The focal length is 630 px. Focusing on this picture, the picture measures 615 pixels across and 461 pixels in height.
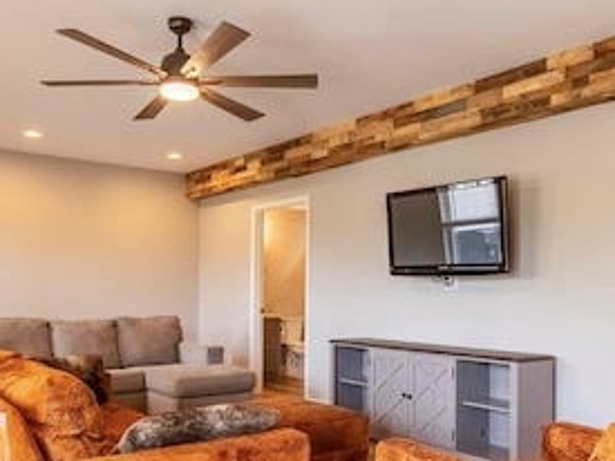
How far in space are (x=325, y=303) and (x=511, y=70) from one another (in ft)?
8.70

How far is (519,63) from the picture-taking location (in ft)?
13.7

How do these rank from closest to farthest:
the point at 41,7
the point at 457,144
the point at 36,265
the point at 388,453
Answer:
the point at 388,453, the point at 41,7, the point at 457,144, the point at 36,265

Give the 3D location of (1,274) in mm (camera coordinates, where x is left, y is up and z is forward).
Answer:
(3182, -468, 6417)

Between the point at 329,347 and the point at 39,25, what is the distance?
3423 millimetres

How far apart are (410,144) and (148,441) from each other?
11.3 feet

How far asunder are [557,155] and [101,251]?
16.2 feet

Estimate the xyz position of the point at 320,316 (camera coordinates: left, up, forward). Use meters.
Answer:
(-0.12, -0.84, 5.97)

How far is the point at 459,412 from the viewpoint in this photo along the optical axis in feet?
13.8

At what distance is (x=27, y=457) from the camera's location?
204 centimetres

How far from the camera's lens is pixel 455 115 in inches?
183

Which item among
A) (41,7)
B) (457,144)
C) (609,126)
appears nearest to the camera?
(41,7)

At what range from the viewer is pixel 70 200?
22.7 feet

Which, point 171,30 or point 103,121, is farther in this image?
point 103,121

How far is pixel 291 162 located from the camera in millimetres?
6153

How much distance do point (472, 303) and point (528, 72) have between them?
5.28 ft

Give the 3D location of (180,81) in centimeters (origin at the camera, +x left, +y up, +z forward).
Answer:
(66, 75, 332)

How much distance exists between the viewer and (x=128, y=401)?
16.5ft

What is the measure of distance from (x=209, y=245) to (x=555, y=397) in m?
4.70

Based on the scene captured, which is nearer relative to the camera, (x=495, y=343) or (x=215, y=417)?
(x=215, y=417)

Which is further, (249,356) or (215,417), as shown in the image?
(249,356)

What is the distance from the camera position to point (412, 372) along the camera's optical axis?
451cm

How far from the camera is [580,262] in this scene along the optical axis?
4.05 metres
